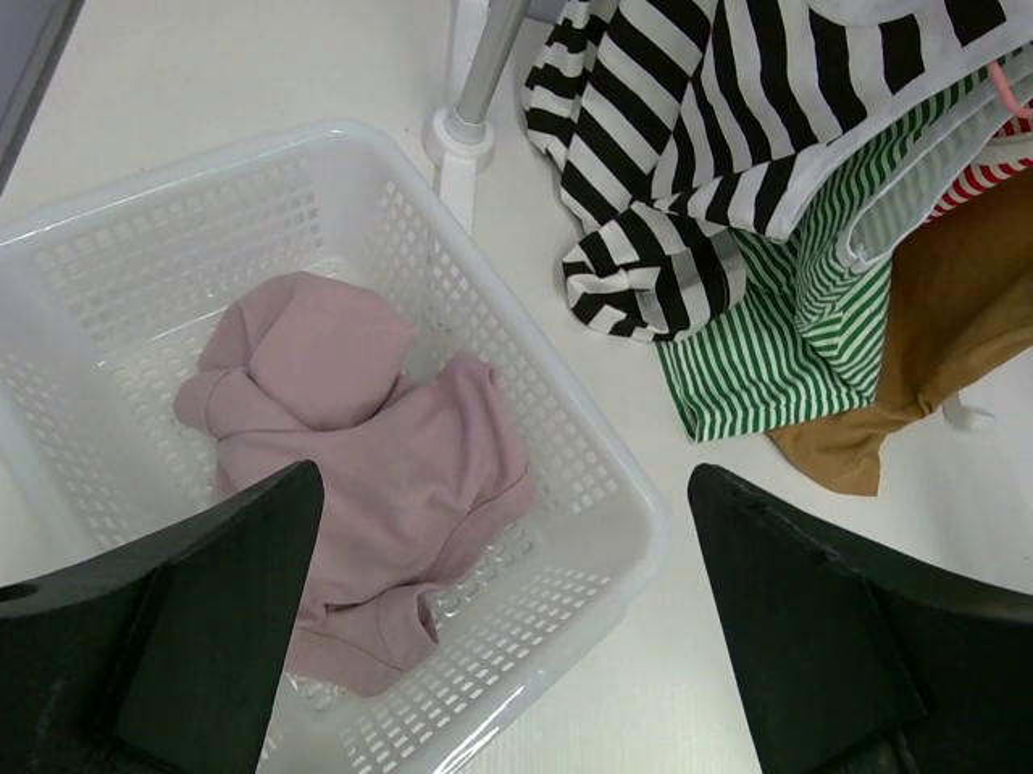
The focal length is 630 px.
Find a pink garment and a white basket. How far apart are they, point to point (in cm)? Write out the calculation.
Pink garment: at (422, 463), depth ≈ 38.9 cm
White basket: at (120, 274), depth ≈ 37.2 cm
Gap across the image ≈ 21.2 cm
Depth gap = 38.9 - 37.2 = 1.7 cm
Straight-line distance = sqrt(gap across the image^2 + depth gap^2) = sqrt(21.2^2 + 1.7^2) = 21.3 cm
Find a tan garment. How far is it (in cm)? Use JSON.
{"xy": [962, 270], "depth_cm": 47.1}
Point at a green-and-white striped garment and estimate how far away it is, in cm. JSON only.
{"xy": [791, 355], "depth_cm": 51.8}
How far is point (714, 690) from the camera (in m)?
0.44
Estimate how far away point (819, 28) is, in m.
0.37
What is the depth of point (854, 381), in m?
0.51
